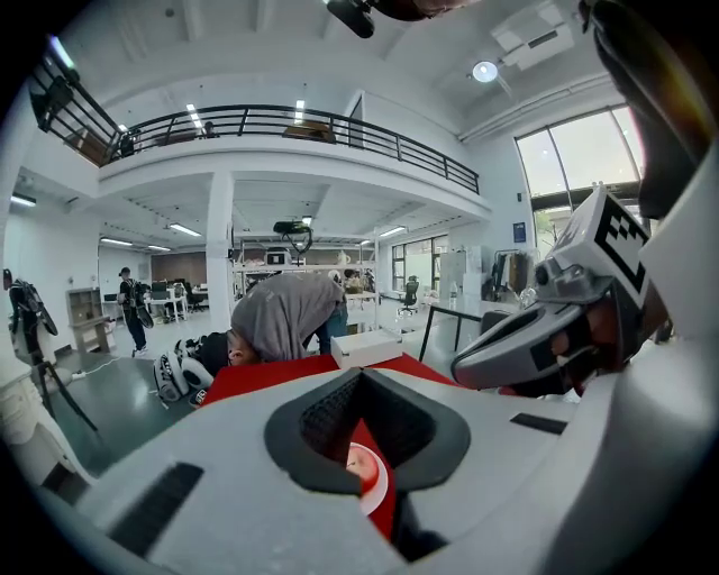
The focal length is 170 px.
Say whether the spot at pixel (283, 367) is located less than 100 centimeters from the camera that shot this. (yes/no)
yes
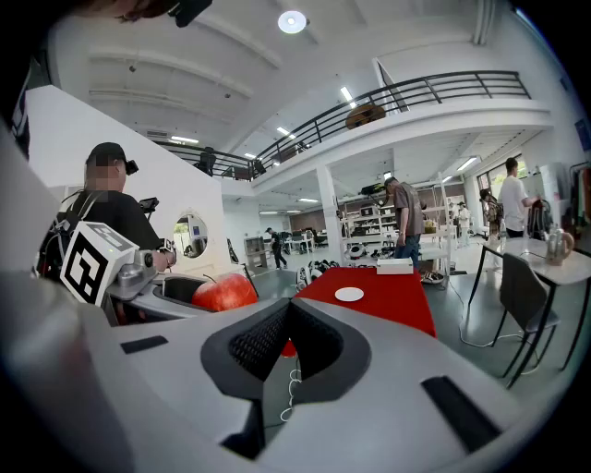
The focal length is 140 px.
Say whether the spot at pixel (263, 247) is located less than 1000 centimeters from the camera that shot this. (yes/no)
yes
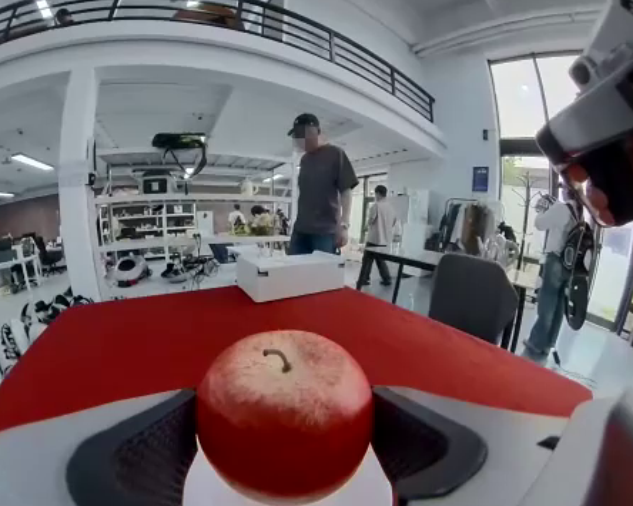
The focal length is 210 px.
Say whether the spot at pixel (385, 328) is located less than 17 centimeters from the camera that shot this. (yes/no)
no
